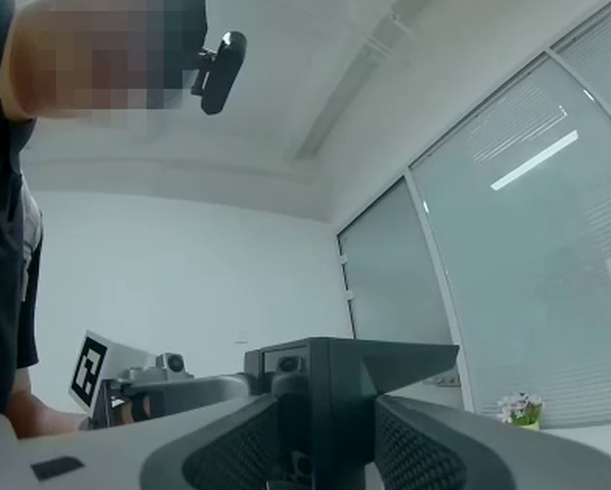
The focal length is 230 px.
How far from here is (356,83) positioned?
2.021m

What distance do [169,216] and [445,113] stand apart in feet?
6.764

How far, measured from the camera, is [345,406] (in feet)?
0.279

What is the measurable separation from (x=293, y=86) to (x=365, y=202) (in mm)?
1239

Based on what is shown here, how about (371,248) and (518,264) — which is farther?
(371,248)

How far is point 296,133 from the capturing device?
2.310 metres

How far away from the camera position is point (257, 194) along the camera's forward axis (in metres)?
2.174

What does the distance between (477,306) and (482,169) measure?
0.704m

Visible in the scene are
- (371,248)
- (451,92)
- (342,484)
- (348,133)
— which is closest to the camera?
(342,484)

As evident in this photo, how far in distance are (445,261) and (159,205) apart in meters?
2.079

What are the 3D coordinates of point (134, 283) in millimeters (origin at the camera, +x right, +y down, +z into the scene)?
(-1198, 237, 1455)

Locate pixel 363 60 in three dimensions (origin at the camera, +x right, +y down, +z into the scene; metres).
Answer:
(0.483, -1.659, 1.815)

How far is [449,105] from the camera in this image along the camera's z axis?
3.909 ft

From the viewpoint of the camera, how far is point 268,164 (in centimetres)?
237.3

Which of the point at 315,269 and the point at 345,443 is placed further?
the point at 315,269

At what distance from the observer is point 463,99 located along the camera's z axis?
1.105 meters

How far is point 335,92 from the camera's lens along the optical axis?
209.1 cm

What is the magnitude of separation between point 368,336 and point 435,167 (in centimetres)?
126.3

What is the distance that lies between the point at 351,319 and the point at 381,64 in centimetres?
224.5

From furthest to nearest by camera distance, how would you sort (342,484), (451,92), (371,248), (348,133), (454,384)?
1. (348,133)
2. (371,248)
3. (451,92)
4. (454,384)
5. (342,484)

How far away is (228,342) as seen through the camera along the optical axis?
1.482m

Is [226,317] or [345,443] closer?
[345,443]

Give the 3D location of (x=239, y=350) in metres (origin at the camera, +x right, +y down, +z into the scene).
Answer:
(-0.461, 0.705, 1.480)
